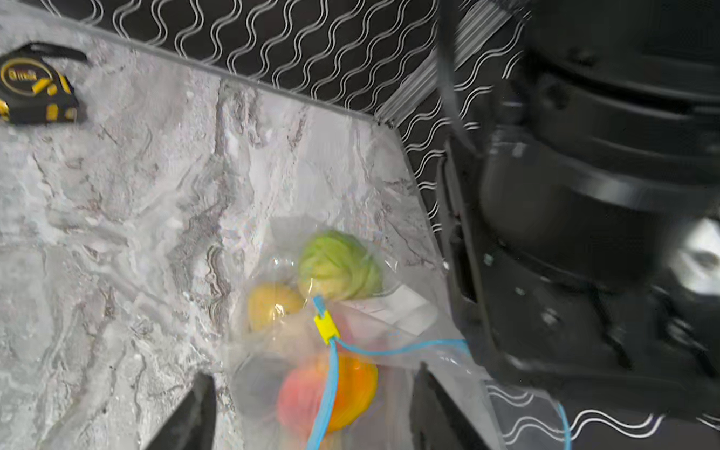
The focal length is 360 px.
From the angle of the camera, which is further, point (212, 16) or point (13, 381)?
point (212, 16)

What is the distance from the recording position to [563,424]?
20.52 inches

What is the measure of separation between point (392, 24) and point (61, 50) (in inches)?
18.18

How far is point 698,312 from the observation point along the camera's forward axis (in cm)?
11.5

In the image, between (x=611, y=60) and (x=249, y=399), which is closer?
(x=611, y=60)

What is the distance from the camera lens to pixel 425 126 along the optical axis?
710 mm

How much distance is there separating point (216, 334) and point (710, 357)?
338 mm

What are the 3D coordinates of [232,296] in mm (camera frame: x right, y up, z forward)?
(-135, -69, 372)

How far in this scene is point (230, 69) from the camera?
1.831 feet

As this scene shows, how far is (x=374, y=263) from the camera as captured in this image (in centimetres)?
40.6

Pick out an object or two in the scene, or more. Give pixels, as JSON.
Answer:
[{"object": "mango", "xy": [356, 391]}]

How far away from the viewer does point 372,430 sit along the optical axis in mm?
416

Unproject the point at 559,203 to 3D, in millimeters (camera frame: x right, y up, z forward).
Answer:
(50, 6, 99)

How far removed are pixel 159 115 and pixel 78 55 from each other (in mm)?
103

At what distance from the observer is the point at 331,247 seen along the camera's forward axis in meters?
0.39

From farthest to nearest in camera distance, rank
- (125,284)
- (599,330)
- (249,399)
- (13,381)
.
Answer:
(249,399)
(125,284)
(13,381)
(599,330)

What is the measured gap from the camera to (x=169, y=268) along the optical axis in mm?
340

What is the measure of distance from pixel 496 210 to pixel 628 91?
0.150 feet
